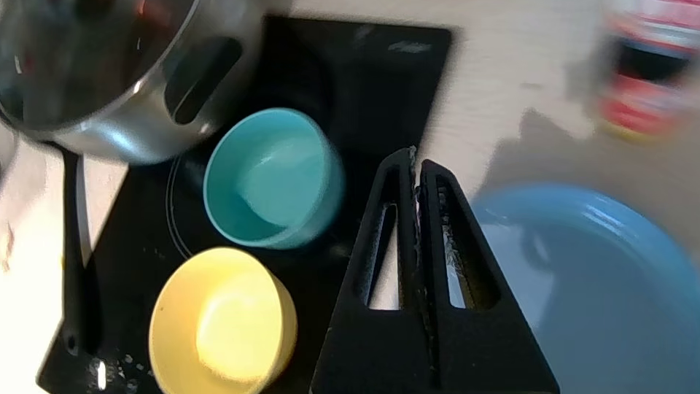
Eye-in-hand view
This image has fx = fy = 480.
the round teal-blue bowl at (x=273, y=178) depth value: 41.7cm
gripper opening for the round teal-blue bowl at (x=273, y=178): 11.8cm
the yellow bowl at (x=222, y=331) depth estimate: 39.5cm
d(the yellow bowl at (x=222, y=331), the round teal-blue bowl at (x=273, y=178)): 13.6cm
